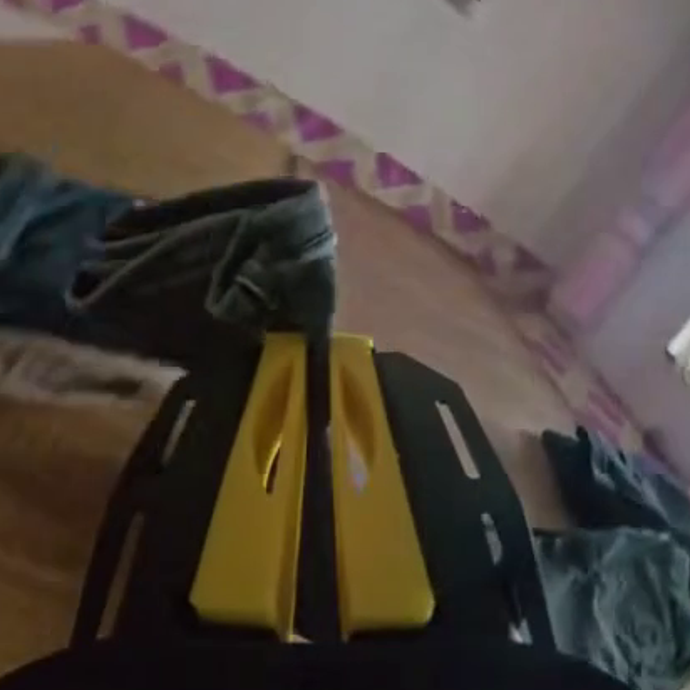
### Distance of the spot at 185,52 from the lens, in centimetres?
Looks like 170.6 centimetres.

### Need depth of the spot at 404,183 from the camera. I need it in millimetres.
The depth is 2114 millimetres.

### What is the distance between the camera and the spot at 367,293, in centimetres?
The spot at 367,293 sits about 110.7 centimetres away.

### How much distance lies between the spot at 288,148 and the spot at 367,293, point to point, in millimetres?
Roughly 1116 millimetres in a straight line.

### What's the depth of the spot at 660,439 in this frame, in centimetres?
Somewhere near 163.1 centimetres.

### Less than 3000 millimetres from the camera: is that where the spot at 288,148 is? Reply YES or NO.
YES

